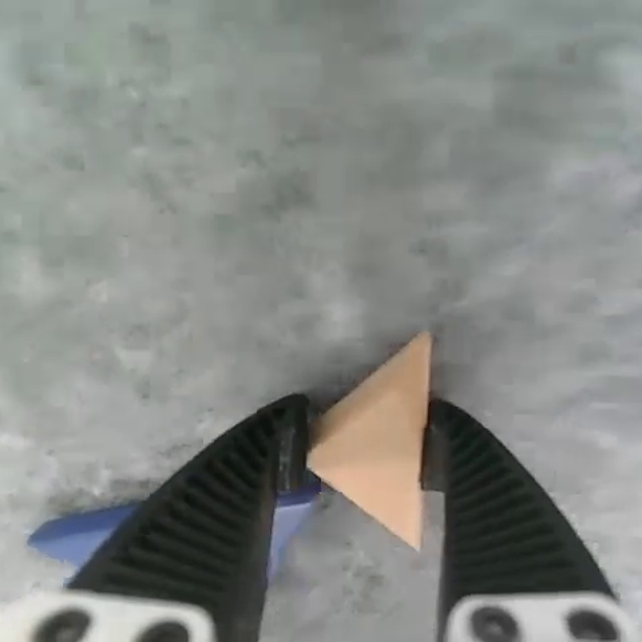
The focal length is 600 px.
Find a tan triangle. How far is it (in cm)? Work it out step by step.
Position in the image: (384, 462)
Endpoints: (310, 433), (422, 440)
Size in pixels = √((422 − 310)² + (440 − 433)²) = 112 px
Real size ≈ 2.2 cm
Depth = focal length × real size ÷ size in pixels = 600 × 2.2 ÷ 112 = 11.8 cm
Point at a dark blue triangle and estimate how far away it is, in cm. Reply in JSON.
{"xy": [84, 535], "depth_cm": 13.3}
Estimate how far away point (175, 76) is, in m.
0.096
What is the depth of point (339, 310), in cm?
11.3
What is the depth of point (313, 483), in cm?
12.9
